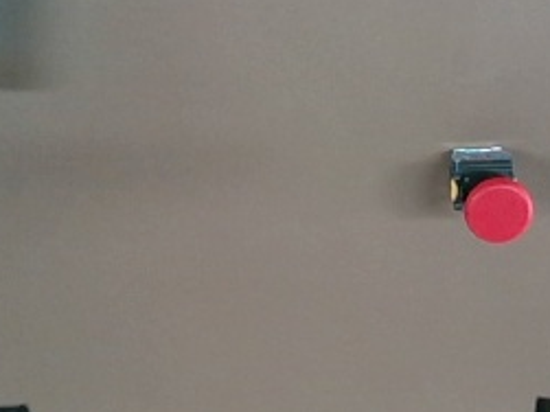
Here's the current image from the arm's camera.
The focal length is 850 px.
how wide the red button is in m? Just the number.
0.038
Depth of the red button from the viewer in m? Just the number.
0.480
